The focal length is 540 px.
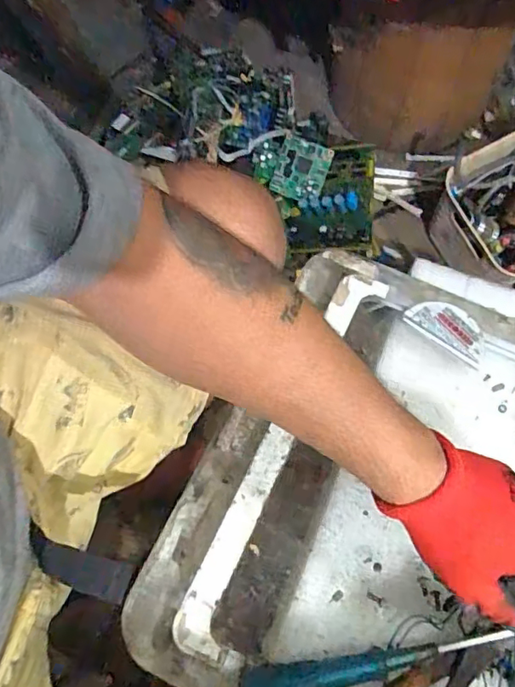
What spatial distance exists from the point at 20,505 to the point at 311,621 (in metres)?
0.229

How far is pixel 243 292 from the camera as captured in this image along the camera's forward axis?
0.292 m

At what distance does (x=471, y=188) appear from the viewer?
2.628 ft

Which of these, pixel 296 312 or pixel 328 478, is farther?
pixel 328 478

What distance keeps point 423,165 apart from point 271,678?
0.847 meters

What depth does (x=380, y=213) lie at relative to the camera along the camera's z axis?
93.4 centimetres

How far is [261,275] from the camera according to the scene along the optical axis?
1.006 ft

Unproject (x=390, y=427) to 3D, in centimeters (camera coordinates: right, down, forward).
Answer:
(8.2, 5.1, 32.0)

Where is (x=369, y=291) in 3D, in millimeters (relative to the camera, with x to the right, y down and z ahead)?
(114, -52, 527)

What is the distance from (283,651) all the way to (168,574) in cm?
10.8

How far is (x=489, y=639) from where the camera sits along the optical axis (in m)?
0.379

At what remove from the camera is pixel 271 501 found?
449mm

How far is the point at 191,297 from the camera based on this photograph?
0.927 ft

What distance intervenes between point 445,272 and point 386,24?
17.96 inches

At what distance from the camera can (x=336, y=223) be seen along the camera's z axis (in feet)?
2.842

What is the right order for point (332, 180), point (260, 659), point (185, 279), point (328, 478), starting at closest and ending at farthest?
point (185, 279), point (260, 659), point (328, 478), point (332, 180)

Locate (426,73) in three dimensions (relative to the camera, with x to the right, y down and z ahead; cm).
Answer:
(27.3, -43.3, 83.7)

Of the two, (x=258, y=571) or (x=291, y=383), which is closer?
(x=291, y=383)

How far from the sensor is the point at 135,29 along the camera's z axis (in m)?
1.045

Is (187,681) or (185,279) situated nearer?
(185,279)

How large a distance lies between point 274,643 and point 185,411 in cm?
18.9

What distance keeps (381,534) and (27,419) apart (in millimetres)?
286

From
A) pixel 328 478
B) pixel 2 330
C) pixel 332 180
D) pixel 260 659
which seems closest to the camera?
pixel 2 330
